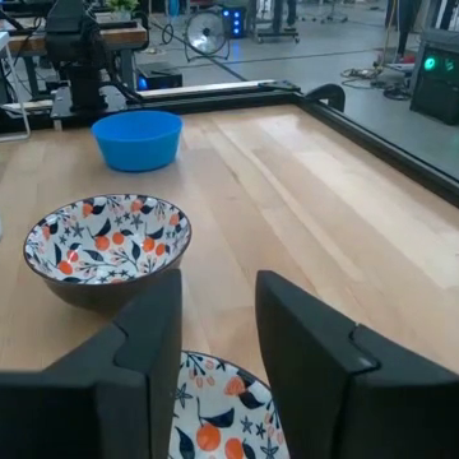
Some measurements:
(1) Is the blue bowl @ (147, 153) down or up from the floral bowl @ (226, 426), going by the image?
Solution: Up
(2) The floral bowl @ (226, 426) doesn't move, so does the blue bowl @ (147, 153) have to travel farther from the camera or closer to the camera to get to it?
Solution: Closer
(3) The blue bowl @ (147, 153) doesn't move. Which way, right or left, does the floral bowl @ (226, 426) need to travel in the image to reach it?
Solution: Left
